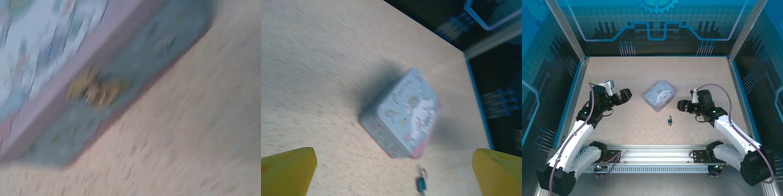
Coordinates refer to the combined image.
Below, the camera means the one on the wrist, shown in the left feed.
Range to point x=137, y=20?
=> ~17.8 centimeters
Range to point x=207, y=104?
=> ~21.5 centimeters
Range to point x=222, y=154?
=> ~20.1 centimeters
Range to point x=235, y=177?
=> ~19.4 centimeters
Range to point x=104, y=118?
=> ~23.4 centimeters
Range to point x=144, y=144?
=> ~23.0 centimeters
